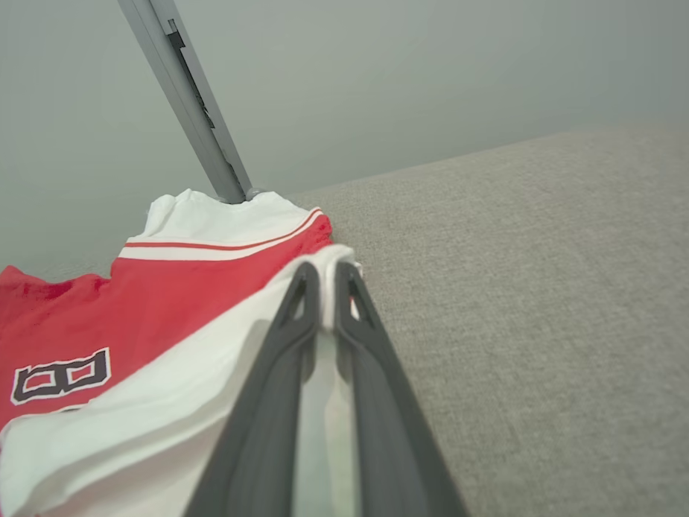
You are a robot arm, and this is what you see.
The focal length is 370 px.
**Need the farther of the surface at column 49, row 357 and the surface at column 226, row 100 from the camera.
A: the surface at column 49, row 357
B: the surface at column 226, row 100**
B

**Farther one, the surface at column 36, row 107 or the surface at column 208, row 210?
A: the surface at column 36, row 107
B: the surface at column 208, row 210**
A

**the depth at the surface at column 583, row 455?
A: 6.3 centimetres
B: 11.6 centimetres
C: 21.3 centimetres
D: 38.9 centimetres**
B

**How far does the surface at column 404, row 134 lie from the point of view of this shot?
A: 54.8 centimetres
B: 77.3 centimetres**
A

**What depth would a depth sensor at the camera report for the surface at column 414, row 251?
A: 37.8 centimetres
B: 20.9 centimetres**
B

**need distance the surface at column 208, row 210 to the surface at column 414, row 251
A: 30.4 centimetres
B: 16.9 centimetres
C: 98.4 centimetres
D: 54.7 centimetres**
B

